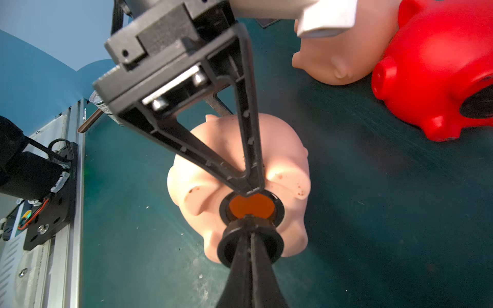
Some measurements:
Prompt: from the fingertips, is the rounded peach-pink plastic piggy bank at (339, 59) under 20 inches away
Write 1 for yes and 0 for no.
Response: 1

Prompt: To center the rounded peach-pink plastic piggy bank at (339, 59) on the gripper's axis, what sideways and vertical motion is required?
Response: right by 4.3 inches; up by 3.3 inches

